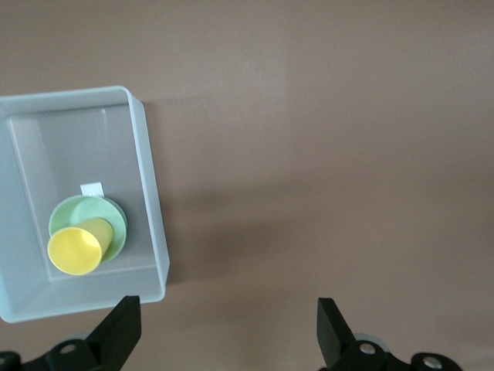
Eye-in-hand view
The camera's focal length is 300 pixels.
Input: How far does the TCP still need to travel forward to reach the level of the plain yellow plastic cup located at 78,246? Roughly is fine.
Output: Estimated 29 cm.
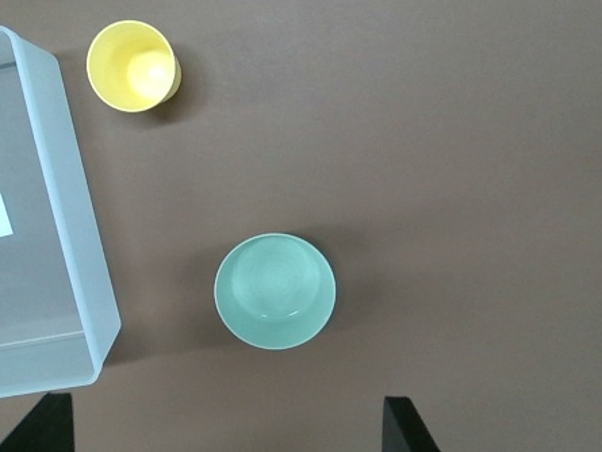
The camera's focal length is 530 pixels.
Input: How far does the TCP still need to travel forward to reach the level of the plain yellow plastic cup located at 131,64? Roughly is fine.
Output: Estimated 37 cm.
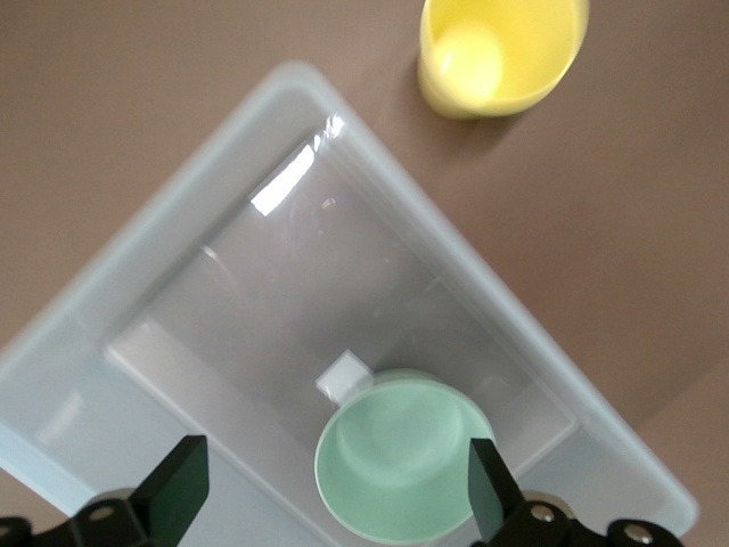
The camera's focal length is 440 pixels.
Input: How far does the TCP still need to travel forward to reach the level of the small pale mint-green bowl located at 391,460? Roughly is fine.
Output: Estimated 17 cm.
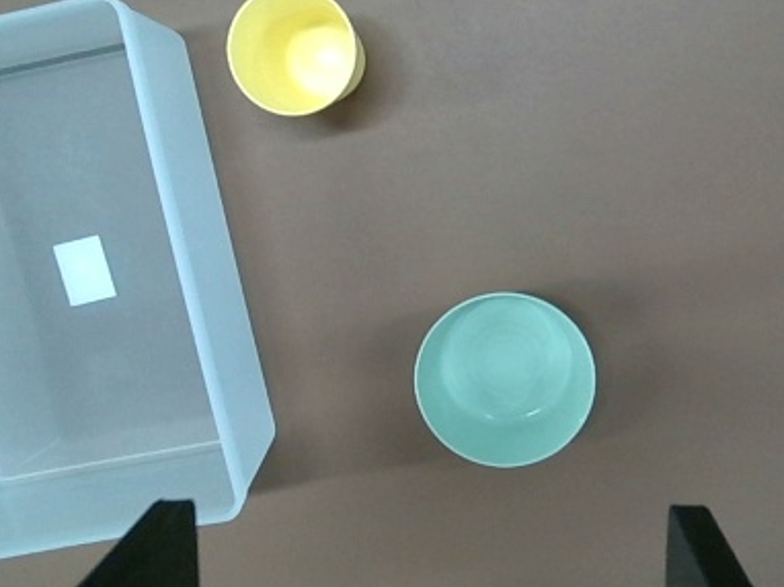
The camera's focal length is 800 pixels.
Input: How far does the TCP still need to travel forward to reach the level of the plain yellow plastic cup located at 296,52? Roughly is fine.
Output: Estimated 39 cm.
